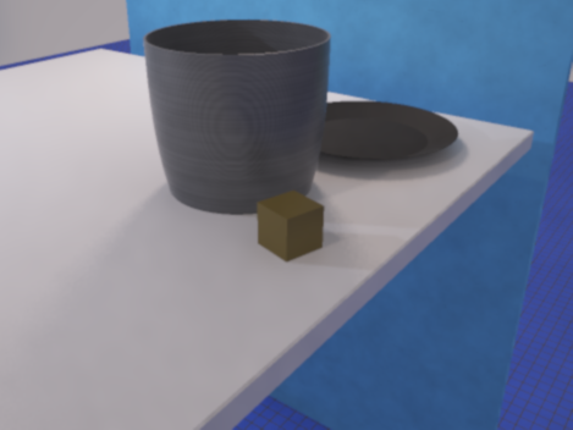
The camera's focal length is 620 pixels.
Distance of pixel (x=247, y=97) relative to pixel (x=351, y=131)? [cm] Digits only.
34.5
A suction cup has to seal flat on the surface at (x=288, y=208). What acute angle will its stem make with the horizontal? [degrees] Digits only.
90
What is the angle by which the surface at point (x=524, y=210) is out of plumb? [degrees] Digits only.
0
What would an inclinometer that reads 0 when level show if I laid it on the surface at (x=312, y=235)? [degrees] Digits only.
90
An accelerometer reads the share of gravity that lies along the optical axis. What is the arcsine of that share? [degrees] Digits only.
27
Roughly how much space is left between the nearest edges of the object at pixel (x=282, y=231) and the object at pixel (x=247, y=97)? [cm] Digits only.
4.0
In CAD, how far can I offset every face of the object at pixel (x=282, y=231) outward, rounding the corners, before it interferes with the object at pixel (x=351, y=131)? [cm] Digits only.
17.5
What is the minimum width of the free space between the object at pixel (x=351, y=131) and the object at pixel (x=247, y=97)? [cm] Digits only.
1.6
